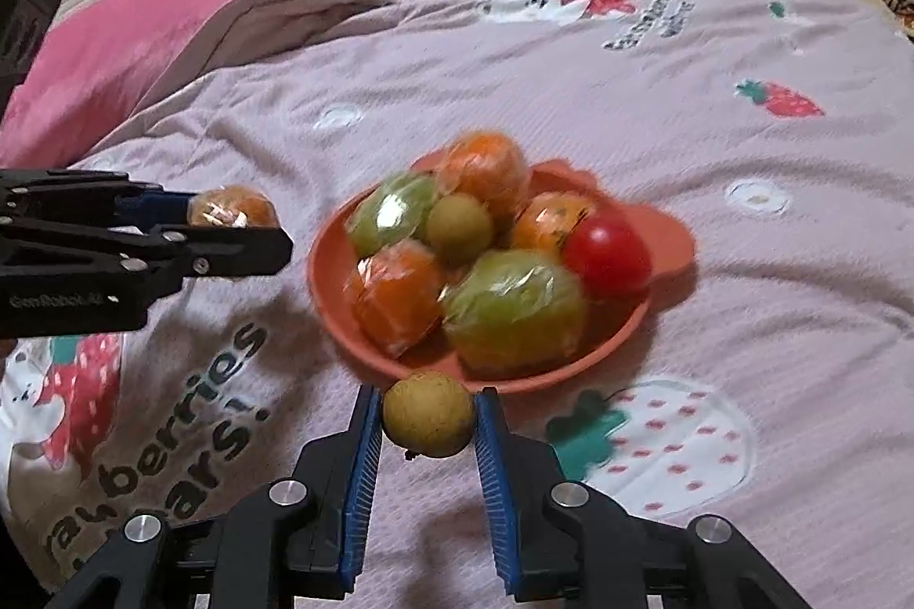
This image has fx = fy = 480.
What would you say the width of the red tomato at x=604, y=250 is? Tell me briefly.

About 0.032m.

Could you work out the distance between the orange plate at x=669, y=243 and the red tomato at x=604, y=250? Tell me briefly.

Just about 0.042m.

